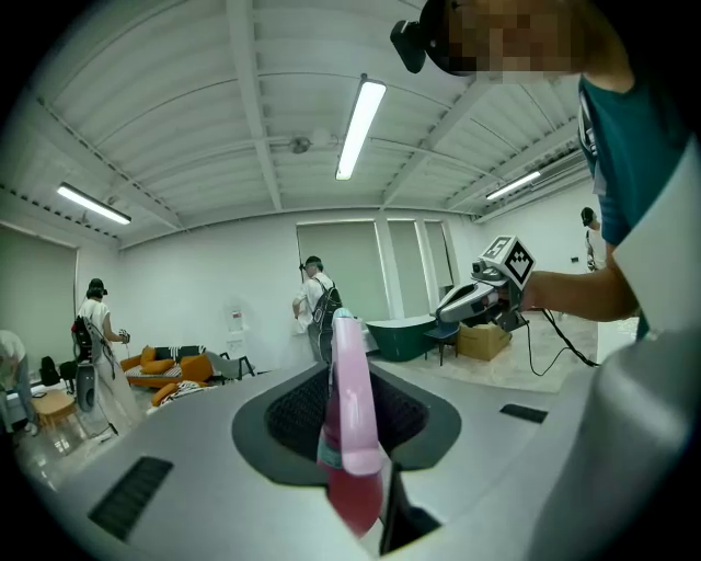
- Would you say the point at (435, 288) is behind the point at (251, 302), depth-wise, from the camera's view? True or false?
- true
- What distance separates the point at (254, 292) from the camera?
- 2.69 m
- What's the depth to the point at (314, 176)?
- 2.32 m
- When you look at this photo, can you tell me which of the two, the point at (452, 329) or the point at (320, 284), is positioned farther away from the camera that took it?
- the point at (452, 329)
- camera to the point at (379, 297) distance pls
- 3.37 m
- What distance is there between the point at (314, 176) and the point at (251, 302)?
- 2.38 m
